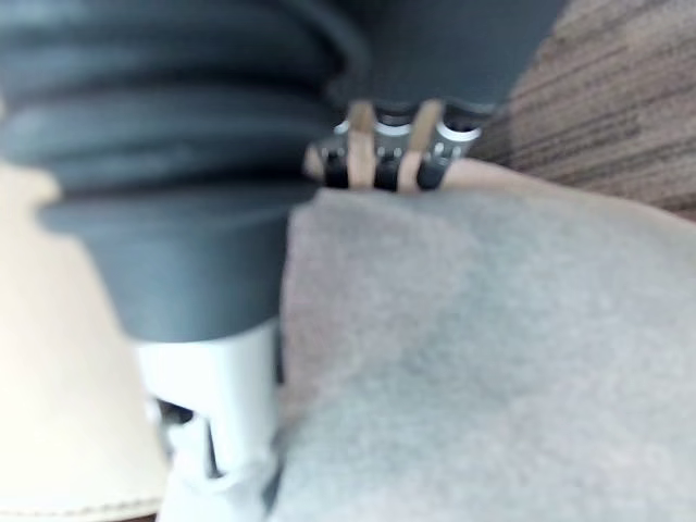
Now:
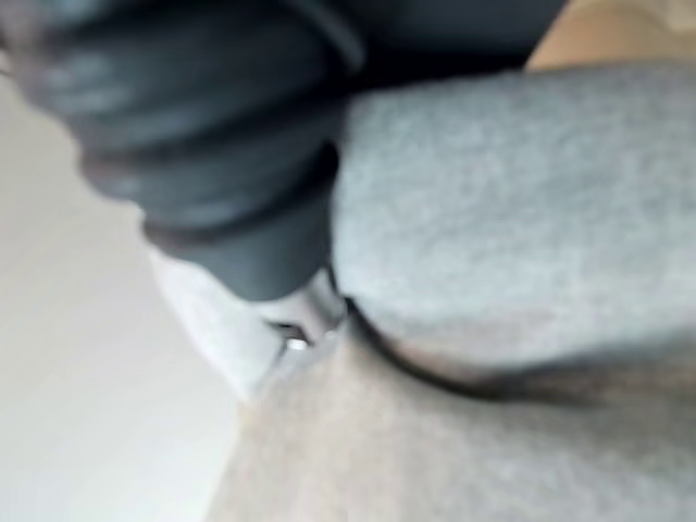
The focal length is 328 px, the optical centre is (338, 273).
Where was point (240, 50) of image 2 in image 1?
on the gripper
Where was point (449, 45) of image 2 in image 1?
moved
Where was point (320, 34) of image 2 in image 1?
on the gripper
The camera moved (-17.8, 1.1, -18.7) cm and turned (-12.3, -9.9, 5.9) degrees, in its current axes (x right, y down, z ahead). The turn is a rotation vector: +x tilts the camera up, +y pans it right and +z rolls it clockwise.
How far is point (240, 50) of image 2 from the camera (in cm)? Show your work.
In image 1: it moves with the camera, so can't triangulate
Depth ≈ 4.4 cm
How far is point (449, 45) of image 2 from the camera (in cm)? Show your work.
In image 1: it moved, so can't triangulate
Depth ≈ 6.1 cm
